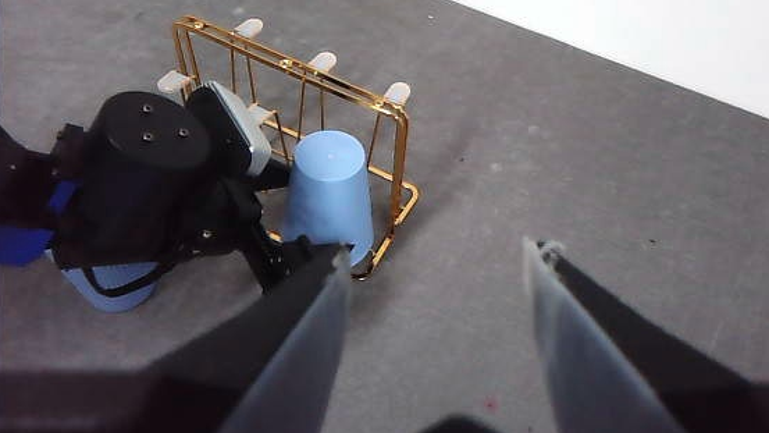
Lining my fingers up with the pale blue cup at [330, 201] takes a sideways move of 9.3 centimeters to the left.
The approach depth from the fingertips to the pale blue cup at [330, 201] is about 32.5 centimeters.
